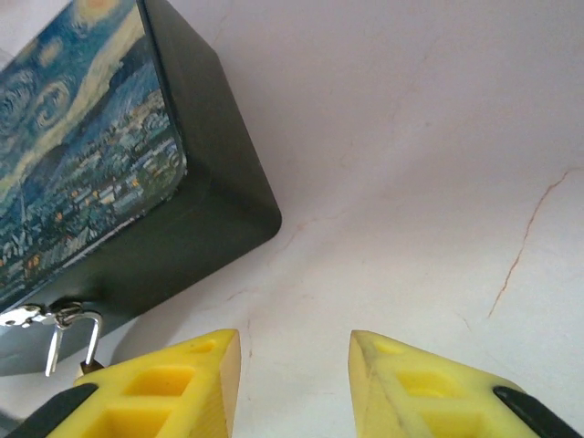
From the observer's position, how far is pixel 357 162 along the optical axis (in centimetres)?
20.1

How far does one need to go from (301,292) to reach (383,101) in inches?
4.62

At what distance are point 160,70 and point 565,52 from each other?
0.190 metres

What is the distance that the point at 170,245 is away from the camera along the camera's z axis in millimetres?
175

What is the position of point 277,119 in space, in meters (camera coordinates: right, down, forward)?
(-0.007, -0.064, 0.235)

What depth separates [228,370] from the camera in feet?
0.263

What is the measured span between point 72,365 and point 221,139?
0.210m

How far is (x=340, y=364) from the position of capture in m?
0.176

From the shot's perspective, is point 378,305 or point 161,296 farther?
point 161,296

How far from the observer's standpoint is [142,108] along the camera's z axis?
0.528ft

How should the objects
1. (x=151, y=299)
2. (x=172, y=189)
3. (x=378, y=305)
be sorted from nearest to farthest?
(x=172, y=189), (x=378, y=305), (x=151, y=299)

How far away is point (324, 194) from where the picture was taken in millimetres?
205

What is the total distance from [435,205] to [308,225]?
0.068m

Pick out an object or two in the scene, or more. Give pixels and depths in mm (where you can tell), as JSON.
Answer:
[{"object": "padlock", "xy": [88, 367]}, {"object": "box", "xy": [136, 201], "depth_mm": 149}]

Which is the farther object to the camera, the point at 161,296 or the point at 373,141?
the point at 161,296

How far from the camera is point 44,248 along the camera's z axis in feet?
0.557

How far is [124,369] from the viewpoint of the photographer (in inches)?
2.76

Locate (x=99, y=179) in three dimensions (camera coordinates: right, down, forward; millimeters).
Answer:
(-87, -18, 163)
